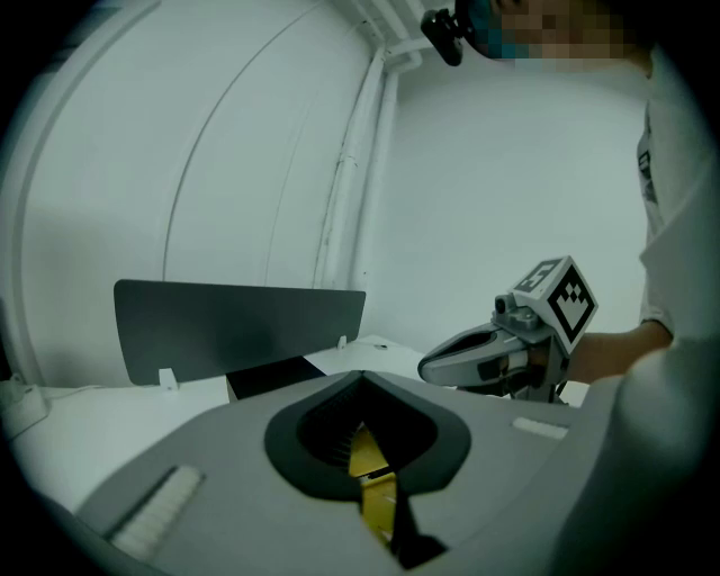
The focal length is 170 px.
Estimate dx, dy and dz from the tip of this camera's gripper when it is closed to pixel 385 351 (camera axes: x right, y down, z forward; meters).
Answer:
(0.106, 0.243, 0.642)

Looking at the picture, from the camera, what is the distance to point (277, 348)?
1.527ft

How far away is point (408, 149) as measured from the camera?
2.921 ft

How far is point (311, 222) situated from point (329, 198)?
0.463ft

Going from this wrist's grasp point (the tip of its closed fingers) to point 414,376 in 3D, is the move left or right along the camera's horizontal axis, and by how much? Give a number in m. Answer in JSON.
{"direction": "right", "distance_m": 0.190}

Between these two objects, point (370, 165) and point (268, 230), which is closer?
point (268, 230)

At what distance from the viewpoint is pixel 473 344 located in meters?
0.185

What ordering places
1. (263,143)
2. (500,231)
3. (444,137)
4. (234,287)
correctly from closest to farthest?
(234,287) < (263,143) < (500,231) < (444,137)

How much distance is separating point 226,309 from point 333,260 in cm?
38.7

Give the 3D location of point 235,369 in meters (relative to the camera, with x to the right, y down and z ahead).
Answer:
(-0.336, 0.221, 0.369)

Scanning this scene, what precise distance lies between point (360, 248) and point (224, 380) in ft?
2.358

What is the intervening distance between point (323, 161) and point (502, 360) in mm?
806

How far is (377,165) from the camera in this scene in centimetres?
77.5

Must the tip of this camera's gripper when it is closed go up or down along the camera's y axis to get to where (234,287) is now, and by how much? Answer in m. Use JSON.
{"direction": "up", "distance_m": 0.054}

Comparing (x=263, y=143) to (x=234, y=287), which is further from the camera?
(x=263, y=143)

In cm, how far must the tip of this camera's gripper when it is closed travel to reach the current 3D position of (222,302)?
38.2

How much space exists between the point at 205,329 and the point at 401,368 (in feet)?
2.087

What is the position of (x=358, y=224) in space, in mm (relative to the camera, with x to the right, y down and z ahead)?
(-12, -321, 828)

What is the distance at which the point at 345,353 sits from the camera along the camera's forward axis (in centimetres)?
66.1

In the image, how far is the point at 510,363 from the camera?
11.3 centimetres

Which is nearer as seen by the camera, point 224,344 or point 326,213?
point 224,344

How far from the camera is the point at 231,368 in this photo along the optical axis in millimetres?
359

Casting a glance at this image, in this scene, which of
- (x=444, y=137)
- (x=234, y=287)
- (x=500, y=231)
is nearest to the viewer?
(x=234, y=287)

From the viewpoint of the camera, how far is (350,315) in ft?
2.325

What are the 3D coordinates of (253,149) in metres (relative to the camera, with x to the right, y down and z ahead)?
(-0.330, -0.429, 0.384)

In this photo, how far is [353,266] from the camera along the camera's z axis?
81.3 cm

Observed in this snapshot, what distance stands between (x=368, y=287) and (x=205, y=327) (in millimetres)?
804
